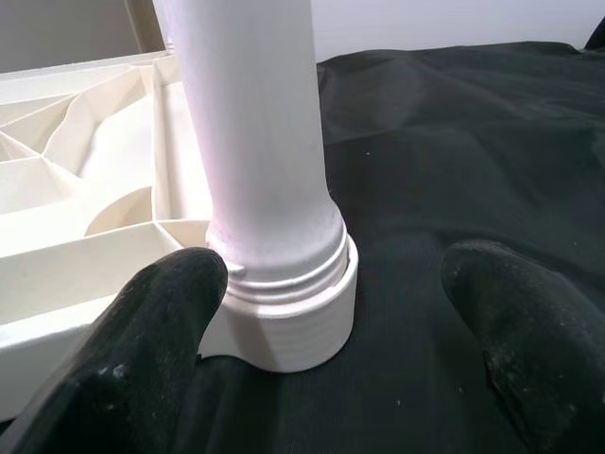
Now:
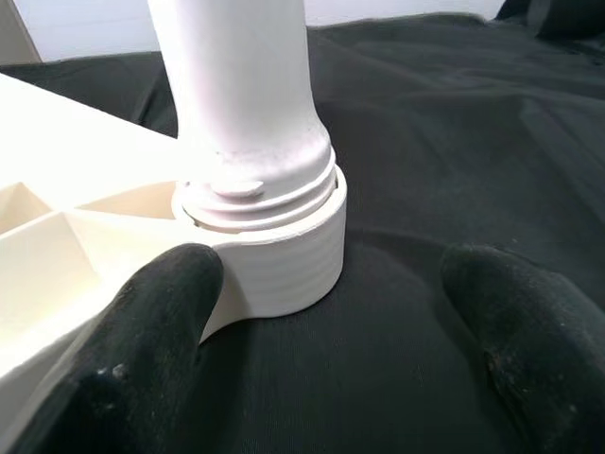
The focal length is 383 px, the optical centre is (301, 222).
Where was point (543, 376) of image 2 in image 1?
on the gripper
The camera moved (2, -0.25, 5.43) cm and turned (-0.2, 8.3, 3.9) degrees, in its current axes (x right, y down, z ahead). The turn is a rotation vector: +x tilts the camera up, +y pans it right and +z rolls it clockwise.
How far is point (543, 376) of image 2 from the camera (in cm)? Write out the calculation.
Match in image 1: it moves with the camera, so can't triangulate
Depth by eye ≈ 6.6 cm
